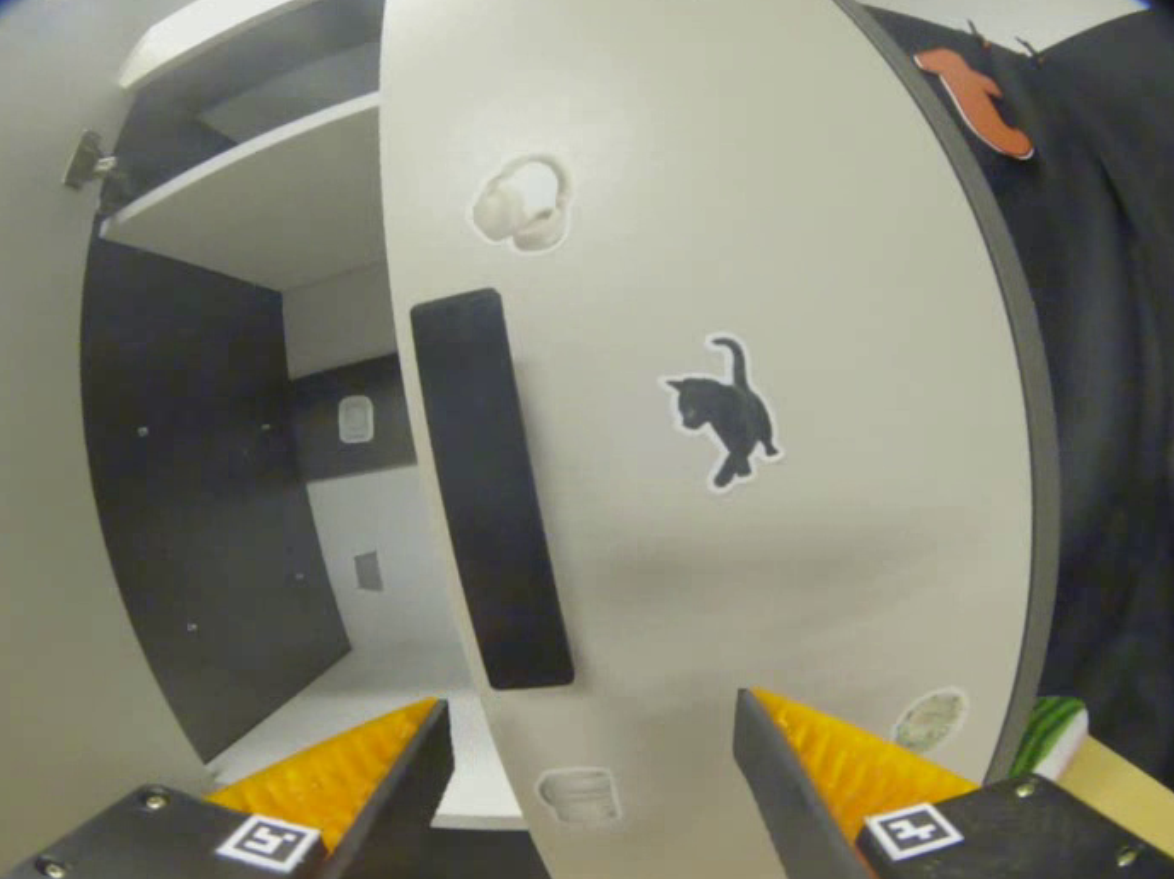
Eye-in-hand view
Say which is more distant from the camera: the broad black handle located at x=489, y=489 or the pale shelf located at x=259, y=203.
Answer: For the broad black handle located at x=489, y=489 versus the pale shelf located at x=259, y=203, the deeper object is the pale shelf.
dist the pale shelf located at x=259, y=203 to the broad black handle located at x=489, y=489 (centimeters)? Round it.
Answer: The vector from the pale shelf located at x=259, y=203 to the broad black handle located at x=489, y=489 has a length of 33 centimeters.
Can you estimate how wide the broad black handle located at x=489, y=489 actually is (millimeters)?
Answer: The broad black handle located at x=489, y=489 is roughly 31 millimeters across.
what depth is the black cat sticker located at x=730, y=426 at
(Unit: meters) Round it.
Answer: From the viewpoint of this photo, the black cat sticker located at x=730, y=426 is 0.19 meters away.
